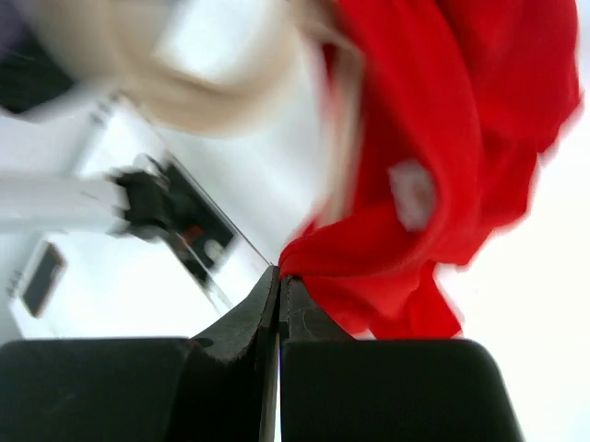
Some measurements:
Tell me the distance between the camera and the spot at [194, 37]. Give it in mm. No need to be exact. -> 604 mm
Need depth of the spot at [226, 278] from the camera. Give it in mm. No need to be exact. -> 556 mm
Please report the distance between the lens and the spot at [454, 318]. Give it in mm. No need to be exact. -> 388 mm
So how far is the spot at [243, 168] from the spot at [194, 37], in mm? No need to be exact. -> 254 mm
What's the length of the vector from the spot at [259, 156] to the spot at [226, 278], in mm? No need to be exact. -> 191 mm
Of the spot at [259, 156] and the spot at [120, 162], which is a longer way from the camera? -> the spot at [120, 162]
